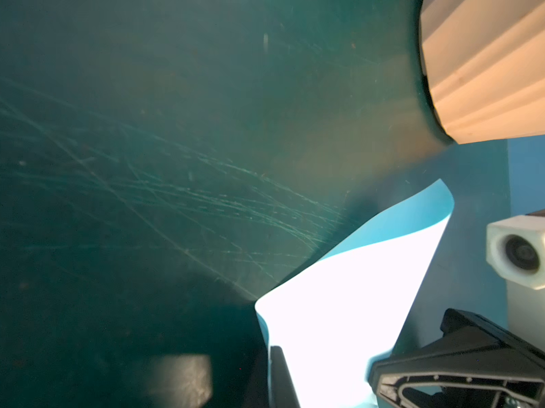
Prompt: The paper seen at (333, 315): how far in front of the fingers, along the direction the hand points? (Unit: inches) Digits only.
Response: 0.8

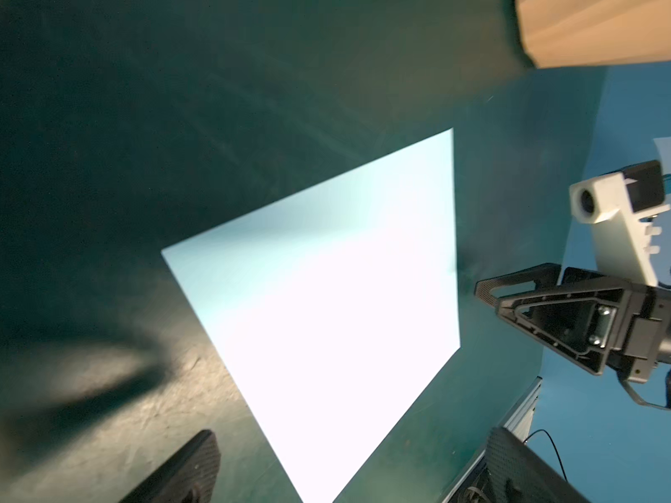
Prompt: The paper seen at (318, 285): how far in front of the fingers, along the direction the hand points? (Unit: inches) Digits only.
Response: 2.6

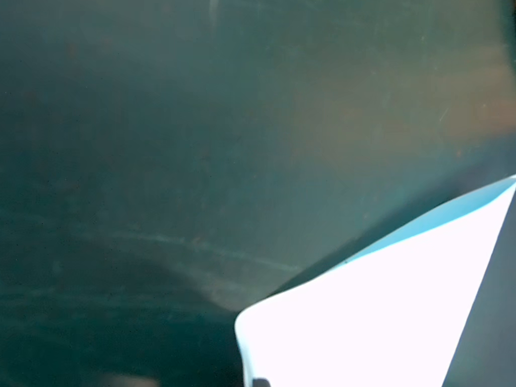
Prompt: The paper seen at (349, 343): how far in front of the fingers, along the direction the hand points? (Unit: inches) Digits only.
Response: 0.8

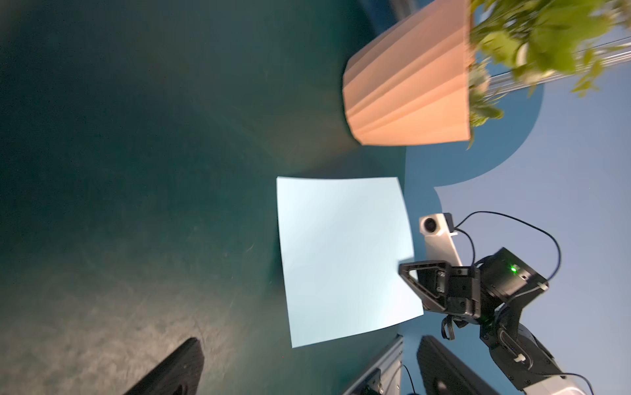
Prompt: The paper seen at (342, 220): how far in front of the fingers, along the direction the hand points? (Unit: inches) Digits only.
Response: 7.9

